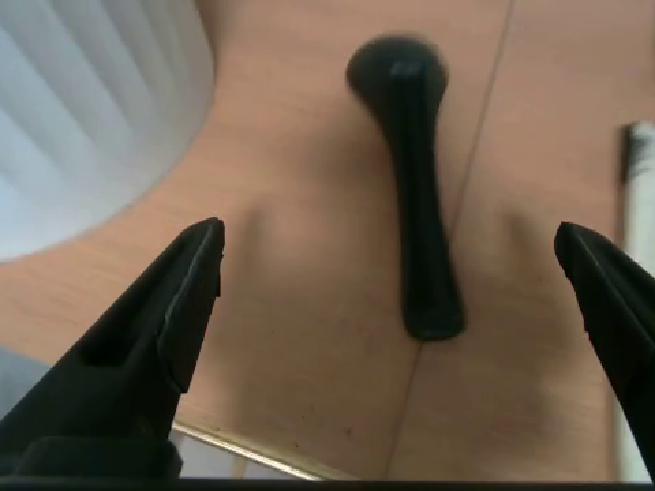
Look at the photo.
At what distance from the camera does the black utensil at [412, 205] appear (millimetres)? Just the number.
182
Depth reading at the spot at pixel [294, 102] (millimetres)? Just the number.
222
If I'm looking through this camera, how far away is the spot at pixel [109, 72] (millimetres)? Just the number.
160
Can you tell if the spot at pixel [139, 131] is more than 70 mm away from the camera?
Yes
Compute the depth of the spot at pixel [445, 404] in camera coordinates. Report lengths in millimetres. Just the number.
157
Camera-wise, the spot at pixel [643, 433] or the spot at pixel [205, 97], which is closer?
spot at pixel [643, 433]
